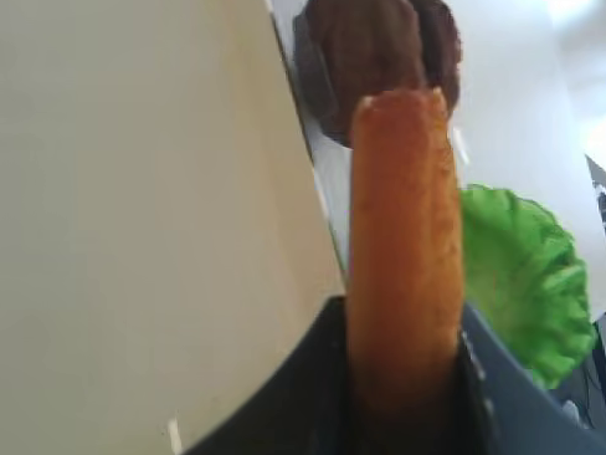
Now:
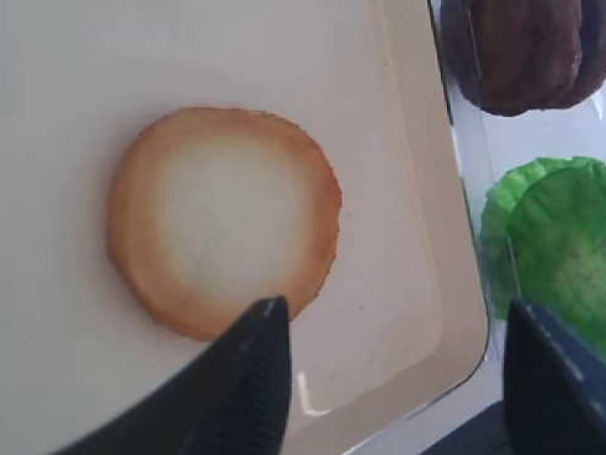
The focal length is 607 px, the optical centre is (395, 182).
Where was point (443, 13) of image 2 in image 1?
[297, 53]
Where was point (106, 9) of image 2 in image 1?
out of view
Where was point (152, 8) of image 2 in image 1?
out of view
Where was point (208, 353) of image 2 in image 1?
on the gripper
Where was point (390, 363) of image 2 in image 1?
hidden
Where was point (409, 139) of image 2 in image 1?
[265, 179]
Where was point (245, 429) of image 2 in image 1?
on the gripper
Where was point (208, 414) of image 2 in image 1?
on the gripper
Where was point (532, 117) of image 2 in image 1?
hidden
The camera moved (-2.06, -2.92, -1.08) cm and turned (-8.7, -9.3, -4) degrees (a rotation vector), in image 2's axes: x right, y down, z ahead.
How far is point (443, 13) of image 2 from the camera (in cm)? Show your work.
Match in image 1: (297, 53)
Lens distortion: small
With the camera's turn undone = (297, 53) rotated by (8.7, 9.3, 4) degrees = (407, -49)
Disparity in y = -49 - 13 = -62 px
Pixels from centre = -49 - 182 = -231 px
Depth = (focal length * move down - pixels from centre * move ahead) / disparity = (607 * (-2.92) - (-231) * (-1.08)) / (-62) = (-1772.44 - 249.48) / (-62) = -2021.92 / (-62) = 32.6 cm
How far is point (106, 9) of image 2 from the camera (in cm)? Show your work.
Match in image 1: out of view, so can't triangulate
Depth ~ 22.7 cm
